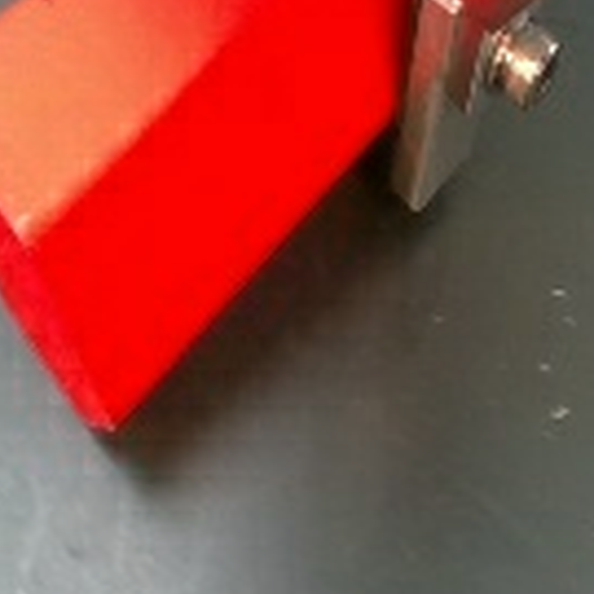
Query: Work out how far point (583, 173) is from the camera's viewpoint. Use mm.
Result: 151 millimetres.
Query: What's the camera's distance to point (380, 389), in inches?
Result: 5.1 inches.
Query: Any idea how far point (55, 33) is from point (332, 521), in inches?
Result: 2.9 inches.
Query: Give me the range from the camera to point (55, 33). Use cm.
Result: 9.7 centimetres.
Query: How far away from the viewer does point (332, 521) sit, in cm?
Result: 11.9 centimetres.
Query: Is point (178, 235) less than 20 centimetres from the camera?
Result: Yes.
